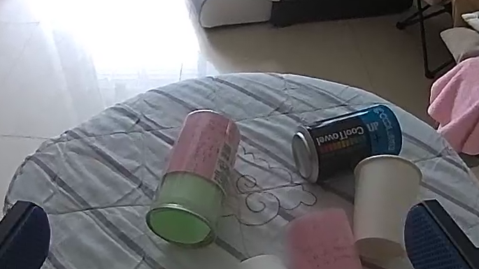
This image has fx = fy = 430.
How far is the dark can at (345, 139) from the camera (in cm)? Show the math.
Actual size ≈ 5.5 cm
Opposite edges: (339, 117), (354, 167)
Size in the image = sqrt((354 - 339)^2 + (167 - 117)^2) = 52 px
Depth = focal length * actual size / size in the image = 430 * 5.5 / 52 = 45.5 cm
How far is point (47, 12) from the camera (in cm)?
205.8
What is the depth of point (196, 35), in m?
1.90
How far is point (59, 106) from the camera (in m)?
1.53
